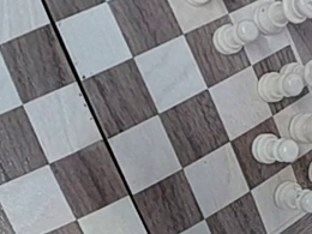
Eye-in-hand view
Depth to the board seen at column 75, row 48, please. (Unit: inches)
roughly 7.5 inches
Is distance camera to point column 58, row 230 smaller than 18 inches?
yes
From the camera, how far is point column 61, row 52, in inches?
roughly 7.4 inches
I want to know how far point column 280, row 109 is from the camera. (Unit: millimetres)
roughly 223 millimetres
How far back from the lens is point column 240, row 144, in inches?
roughly 8.5 inches
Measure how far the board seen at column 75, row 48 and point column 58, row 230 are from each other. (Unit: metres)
roughly 0.089 metres
